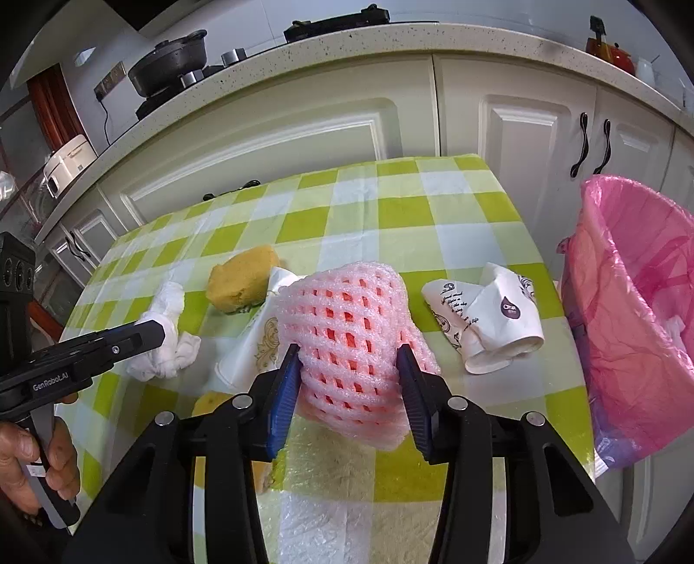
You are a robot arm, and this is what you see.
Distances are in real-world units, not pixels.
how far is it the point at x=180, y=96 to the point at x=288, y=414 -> 437 millimeters
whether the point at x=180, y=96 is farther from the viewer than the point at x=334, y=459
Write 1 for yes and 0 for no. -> 1
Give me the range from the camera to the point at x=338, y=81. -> The camera is 281 millimeters from the point at x=338, y=81.
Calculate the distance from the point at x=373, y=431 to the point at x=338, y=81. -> My estimate is 382 millimeters.
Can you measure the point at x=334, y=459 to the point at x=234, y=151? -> The distance is about 445 millimeters.
